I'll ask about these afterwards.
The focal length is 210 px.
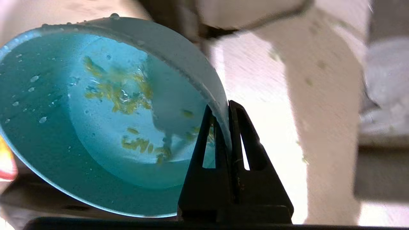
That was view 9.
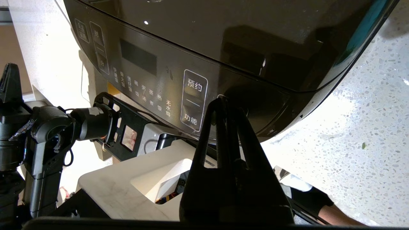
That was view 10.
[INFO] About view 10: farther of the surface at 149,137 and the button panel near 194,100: surface at 149,137
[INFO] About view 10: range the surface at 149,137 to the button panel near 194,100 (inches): 13.9
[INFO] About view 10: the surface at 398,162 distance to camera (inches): 9.6
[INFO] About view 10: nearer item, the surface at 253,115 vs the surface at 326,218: surface at 253,115
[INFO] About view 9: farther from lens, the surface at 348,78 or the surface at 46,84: surface at 348,78
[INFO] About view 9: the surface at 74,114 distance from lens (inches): 6.2
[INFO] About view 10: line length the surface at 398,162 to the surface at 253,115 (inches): 9.4
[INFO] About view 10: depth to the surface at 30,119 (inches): 15.4
